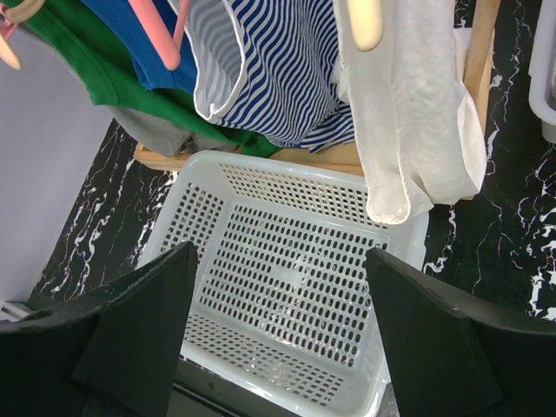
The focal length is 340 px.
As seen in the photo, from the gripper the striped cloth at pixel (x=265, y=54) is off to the left.
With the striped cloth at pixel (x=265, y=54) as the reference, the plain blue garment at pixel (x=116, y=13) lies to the left in the picture.
